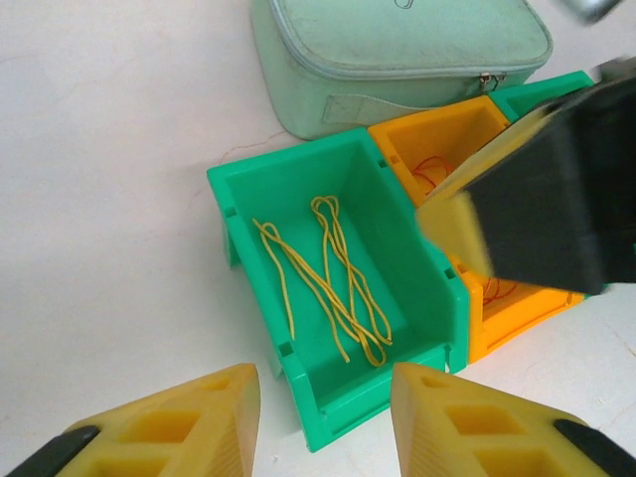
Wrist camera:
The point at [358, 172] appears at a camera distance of 29.5 centimetres.
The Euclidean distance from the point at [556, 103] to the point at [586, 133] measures 3.5 centimetres.
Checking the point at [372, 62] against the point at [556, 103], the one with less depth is the point at [556, 103].
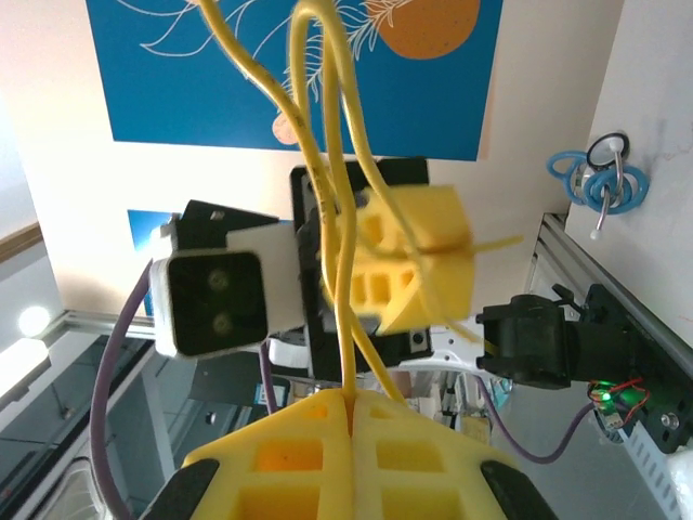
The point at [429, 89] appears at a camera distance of 63.3 centimetres.
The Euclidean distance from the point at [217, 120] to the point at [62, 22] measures 27.1 centimetres.
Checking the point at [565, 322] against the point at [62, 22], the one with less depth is the point at [565, 322].
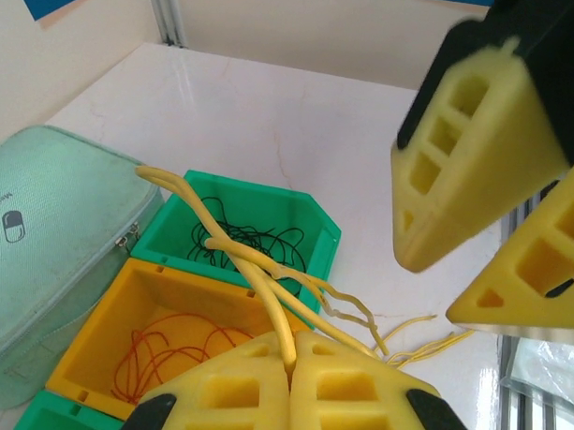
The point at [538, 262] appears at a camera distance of 8.0 centimetres.
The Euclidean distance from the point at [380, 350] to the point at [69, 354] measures 27.2 centimetres.
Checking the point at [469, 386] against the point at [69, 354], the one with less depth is the point at [69, 354].
